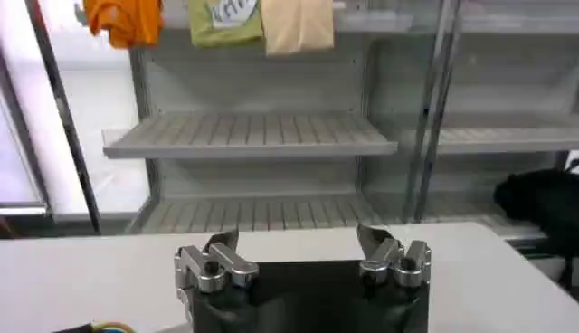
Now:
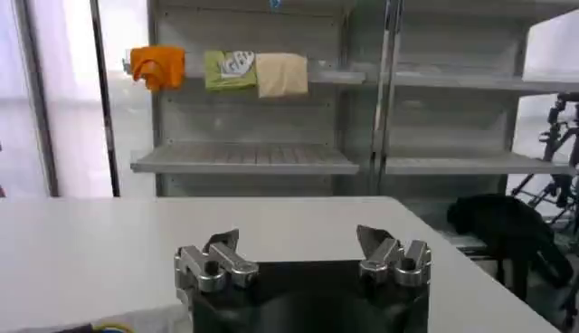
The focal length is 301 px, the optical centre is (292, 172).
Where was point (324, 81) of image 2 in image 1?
[353, 31]
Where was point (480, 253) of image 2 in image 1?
[542, 250]
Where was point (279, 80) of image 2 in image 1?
[293, 30]
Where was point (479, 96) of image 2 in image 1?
[550, 44]
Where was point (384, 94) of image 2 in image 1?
[443, 48]
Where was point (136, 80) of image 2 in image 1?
[95, 33]
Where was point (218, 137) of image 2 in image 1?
[217, 105]
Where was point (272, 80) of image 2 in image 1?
[284, 29]
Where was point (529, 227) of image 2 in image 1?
out of view
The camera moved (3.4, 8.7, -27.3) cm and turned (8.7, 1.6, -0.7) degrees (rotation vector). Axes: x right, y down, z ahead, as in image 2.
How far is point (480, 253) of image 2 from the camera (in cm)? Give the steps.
In image 1: (542, 250)
Lens distortion: small
Corrected for the turn = (542, 250) rotated by (-8.7, -1.6, 0.7) degrees = (540, 302)
Shift in x = 540 - 480 = 60 px
Pixels from centre = 540 - 292 = 248 px
Depth = (focal length * move right - pixels from centre * move ahead) / shift = (301 * 3.4 - 248 * (-27.3)) / 60 = (1023.4 - (-6770.4)) / 60 = 7793.8 / 60 = 129.9 cm
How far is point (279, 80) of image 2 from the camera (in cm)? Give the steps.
In image 1: (293, 30)
Lens distortion: small
Corrected for the turn = (293, 30) rotated by (-8.7, -1.6, 0.7) degrees = (286, 82)
Shift in x = 286 - 279 = 7 px, too small to triangulate
Depth by eye ≈ 112.0 cm
